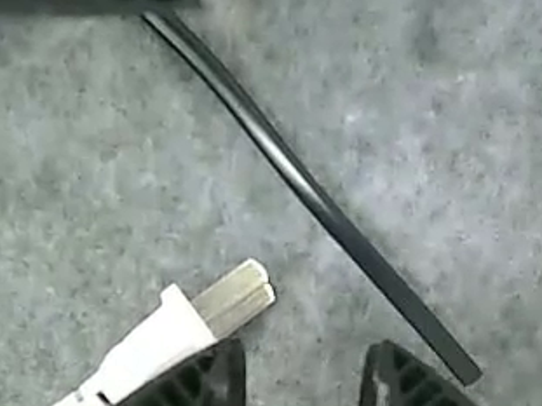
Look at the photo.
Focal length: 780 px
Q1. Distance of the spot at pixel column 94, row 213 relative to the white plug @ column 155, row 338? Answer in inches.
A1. That's roughly 1.1 in.

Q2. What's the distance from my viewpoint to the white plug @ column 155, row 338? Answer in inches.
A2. Roughly 6.1 in from the viewpoint.

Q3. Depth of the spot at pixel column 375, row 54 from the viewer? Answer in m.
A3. It's about 0.170 m away.

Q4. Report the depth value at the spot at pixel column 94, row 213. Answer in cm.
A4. Close to 16.3 cm.

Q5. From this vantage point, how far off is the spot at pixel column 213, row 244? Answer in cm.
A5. The spot at pixel column 213, row 244 sits about 16.6 cm away.

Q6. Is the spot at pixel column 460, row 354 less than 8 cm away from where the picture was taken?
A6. nope

